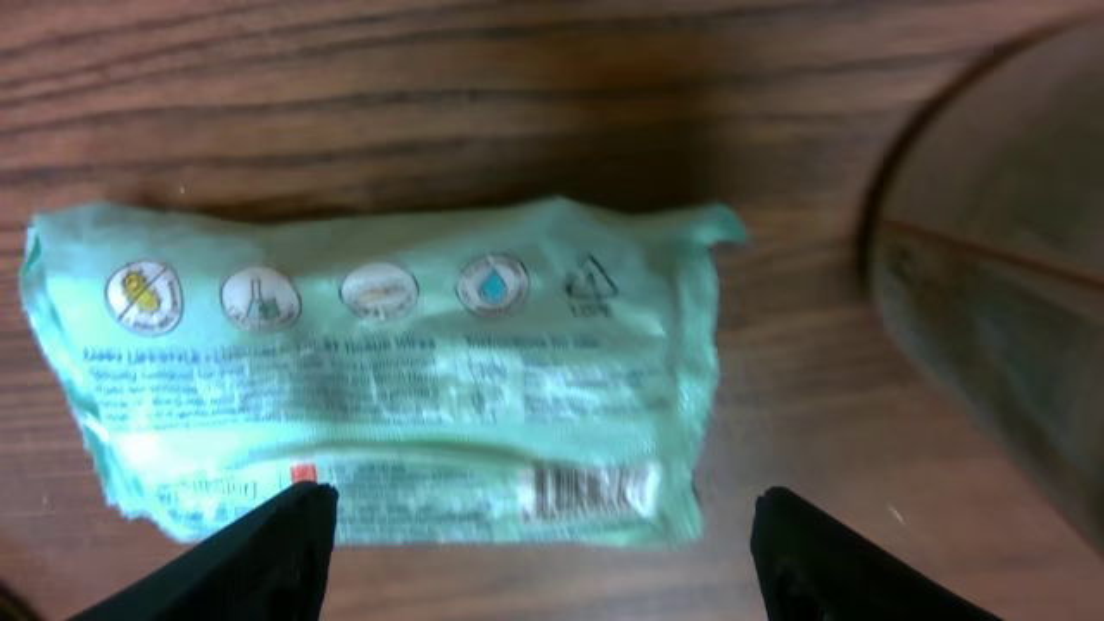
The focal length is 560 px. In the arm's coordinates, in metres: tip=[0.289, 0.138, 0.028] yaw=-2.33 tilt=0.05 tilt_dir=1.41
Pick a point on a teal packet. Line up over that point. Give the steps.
Teal packet: pixel (451, 363)
Spot straight below the gripper: (550, 448)
Offset right in the picture ≈ -0.019 m
Offset up in the picture ≈ 0.019 m
Picture right, in the arm's axes = (cos(yaw), sin(yaw)) = (cos(-2.33), sin(-2.33)) = (-0.688, -0.725)
Picture up, in the arm's axes = (-sin(yaw), cos(yaw)) = (0.725, -0.688)
Move = offset right · picture right + offset up · picture up = -0.019 · (-0.688, -0.725) + 0.019 · (0.725, -0.688) = (0.027, 0.001) m
Target = tip + move = (0.289, 0.138) + (0.027, 0.001) = (0.316, 0.139) m
Length of the move = √(0.027² + 0.001²) = 0.027 m
Lined up before the move (within 0.02 m)? 0.027 ≥ 0.02, so no
